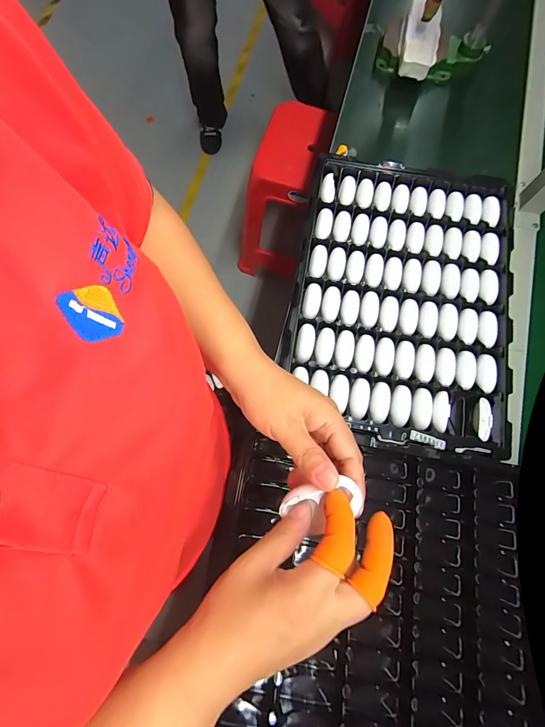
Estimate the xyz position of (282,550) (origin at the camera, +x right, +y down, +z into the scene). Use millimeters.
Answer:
(7, 127, 235)

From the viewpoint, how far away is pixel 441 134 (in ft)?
2.65

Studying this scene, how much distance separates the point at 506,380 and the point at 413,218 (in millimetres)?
302

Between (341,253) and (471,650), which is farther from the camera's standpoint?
(341,253)

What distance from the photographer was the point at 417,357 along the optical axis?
1.743 ft

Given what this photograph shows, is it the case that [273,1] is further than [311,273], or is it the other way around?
[273,1]

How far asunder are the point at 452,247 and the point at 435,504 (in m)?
0.40

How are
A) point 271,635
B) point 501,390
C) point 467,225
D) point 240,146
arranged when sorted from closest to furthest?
point 271,635
point 501,390
point 467,225
point 240,146

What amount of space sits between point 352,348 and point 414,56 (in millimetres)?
575

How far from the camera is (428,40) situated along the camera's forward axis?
2.190 feet

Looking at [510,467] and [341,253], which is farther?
[341,253]

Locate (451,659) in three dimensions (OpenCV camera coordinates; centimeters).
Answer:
(20.0, 33.1, 38.7)

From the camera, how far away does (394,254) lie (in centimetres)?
57.0

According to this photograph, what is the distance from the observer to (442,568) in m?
0.43

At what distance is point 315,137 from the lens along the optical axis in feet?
3.30

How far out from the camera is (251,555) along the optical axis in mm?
231

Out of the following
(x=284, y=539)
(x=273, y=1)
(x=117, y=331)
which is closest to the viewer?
(x=117, y=331)

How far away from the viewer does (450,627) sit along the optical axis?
403 mm

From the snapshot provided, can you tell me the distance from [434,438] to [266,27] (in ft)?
5.38

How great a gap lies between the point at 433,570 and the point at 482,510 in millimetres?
99

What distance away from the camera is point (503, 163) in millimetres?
814

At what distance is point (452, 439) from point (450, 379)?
9.0cm

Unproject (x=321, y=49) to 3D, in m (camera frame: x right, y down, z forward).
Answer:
(0.209, -1.330, 1.465)
